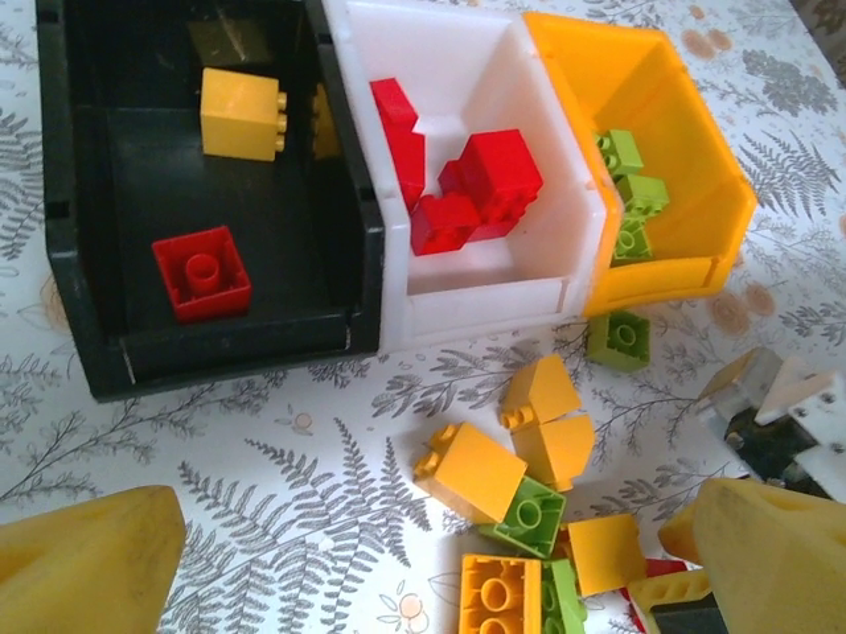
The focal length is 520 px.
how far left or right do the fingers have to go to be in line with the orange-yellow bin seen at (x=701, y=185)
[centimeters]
Right 17.6 centimeters.
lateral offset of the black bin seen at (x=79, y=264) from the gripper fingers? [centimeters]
Left 12.3 centimeters.
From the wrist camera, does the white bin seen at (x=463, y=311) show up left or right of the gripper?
Right.
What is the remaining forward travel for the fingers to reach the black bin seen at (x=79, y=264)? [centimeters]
9.7 centimeters.
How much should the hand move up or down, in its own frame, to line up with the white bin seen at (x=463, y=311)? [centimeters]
Down 3.8 centimeters.
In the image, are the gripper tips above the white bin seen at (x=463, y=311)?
No.
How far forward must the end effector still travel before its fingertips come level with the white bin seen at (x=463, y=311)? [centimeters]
16.6 centimeters.
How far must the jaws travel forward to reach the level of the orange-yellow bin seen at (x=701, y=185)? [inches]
10.6 inches.
